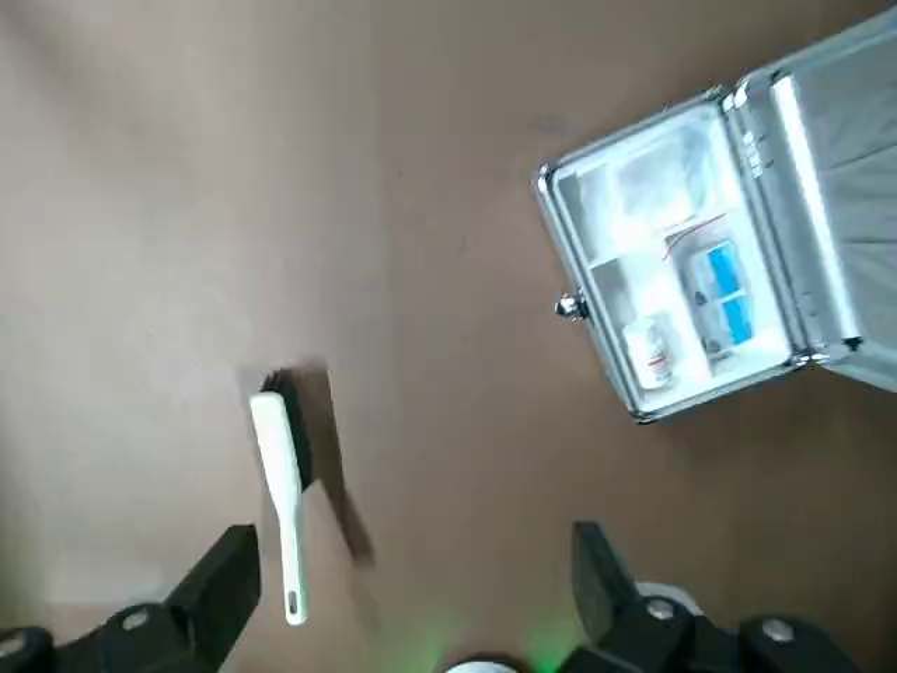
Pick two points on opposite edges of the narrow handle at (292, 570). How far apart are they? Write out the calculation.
True size ≈ 11.9 cm
Endpoints: (288, 521), (297, 624)
Apparent size = √((297 − 288)² + (624 − 521)²) = 103 px
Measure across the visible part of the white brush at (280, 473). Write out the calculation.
True size ≈ 27.2 cm
Endpoints: (267, 392), (305, 619)
Apparent size = √((305 − 267)² + (619 − 392)²) = 230 px
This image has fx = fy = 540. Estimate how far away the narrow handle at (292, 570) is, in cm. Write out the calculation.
Depth = focal length × true size ÷ apparent size = 540 × 11.9 ÷ 103 = 62.4 cm
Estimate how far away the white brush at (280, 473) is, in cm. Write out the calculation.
Depth = focal length × true size ÷ apparent size = 540 × 27.2 ÷ 230 = 63.9 cm
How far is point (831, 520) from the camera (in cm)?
63.9
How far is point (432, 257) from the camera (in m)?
0.59
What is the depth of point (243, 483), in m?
0.68
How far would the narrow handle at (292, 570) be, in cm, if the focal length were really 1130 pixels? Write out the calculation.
Depth = focal length × true size ÷ apparent size = 1130 × 11.9 ÷ 103 = 130.6 cm
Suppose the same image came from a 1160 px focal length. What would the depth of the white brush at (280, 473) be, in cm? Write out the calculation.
Depth = focal length × true size ÷ apparent size = 1160 × 27.2 ÷ 230 = 137.2 cm
